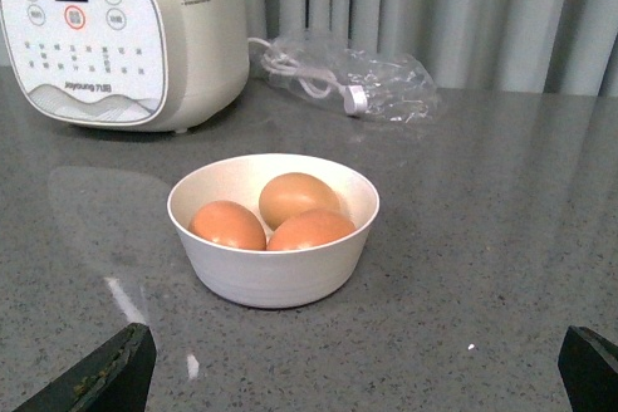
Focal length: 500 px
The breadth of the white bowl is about 9.8 cm.
